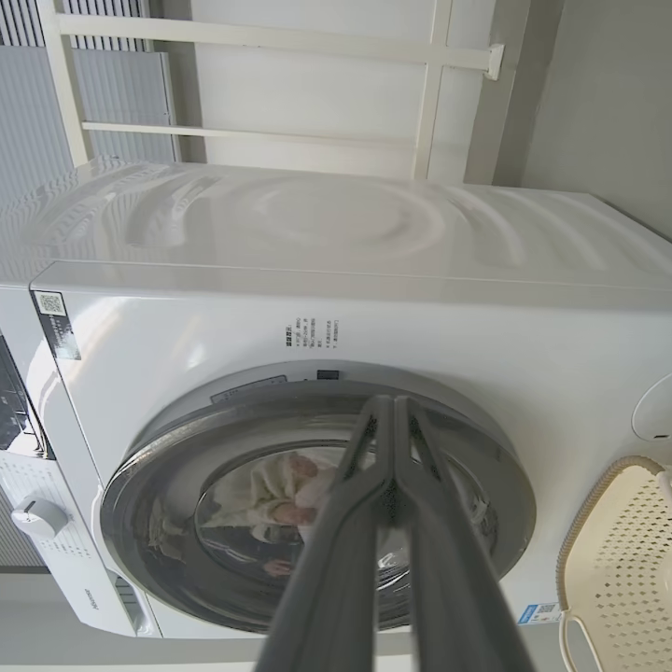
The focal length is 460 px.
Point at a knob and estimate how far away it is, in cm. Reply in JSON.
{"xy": [37, 516], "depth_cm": 47.8}
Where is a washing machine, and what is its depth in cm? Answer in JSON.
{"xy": [170, 318], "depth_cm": 37.1}
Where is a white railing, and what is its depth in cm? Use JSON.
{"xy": [340, 43], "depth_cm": 95.3}
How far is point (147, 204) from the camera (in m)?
0.512
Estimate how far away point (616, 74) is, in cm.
69.6
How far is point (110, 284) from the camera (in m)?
0.364
